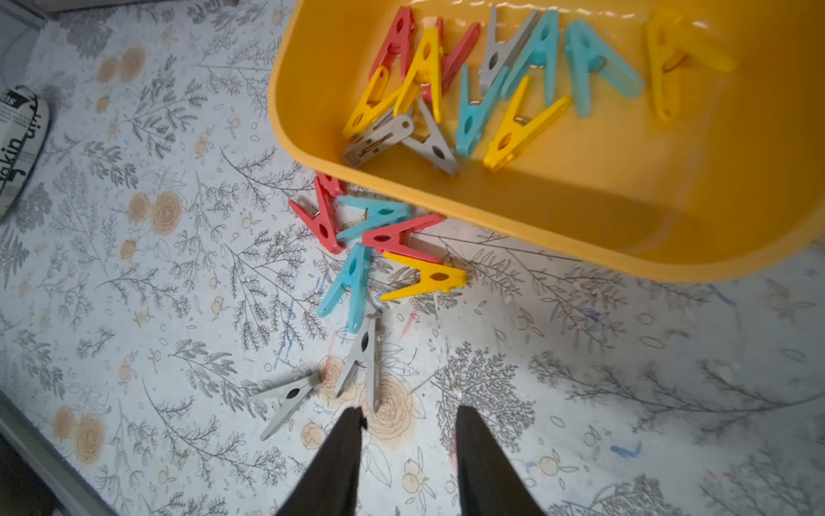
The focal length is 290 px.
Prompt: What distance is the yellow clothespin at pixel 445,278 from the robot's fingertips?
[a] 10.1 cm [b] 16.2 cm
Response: a

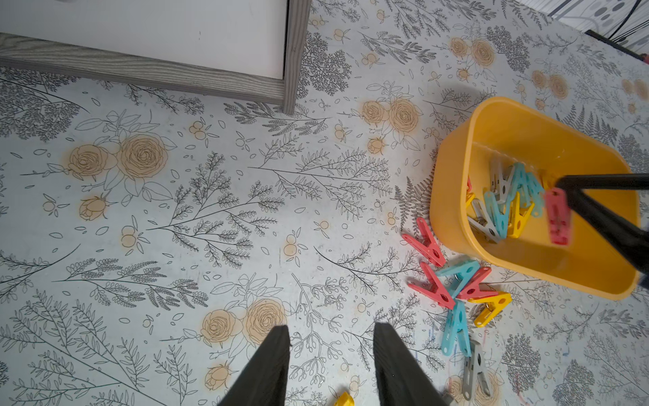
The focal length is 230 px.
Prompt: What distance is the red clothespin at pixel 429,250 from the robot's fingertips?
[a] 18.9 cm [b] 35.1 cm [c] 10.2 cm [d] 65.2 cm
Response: a

